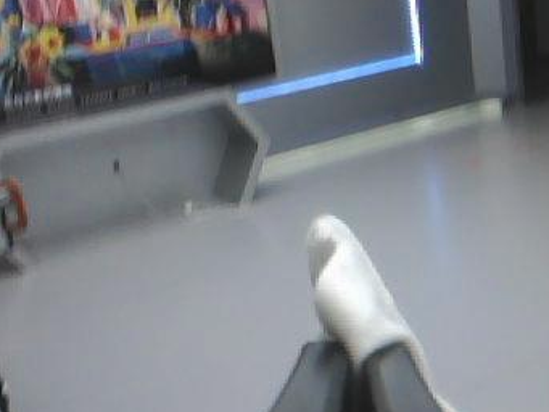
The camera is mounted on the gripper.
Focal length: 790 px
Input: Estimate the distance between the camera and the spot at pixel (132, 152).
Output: roughly 4.89 meters
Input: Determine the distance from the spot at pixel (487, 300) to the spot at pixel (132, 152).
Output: roughly 2.56 meters
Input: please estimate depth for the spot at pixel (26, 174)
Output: roughly 4.71 meters
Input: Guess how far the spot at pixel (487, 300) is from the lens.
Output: roughly 3.11 meters
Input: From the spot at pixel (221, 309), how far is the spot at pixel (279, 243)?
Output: roughly 0.76 meters
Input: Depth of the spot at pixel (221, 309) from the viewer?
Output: roughly 3.53 meters
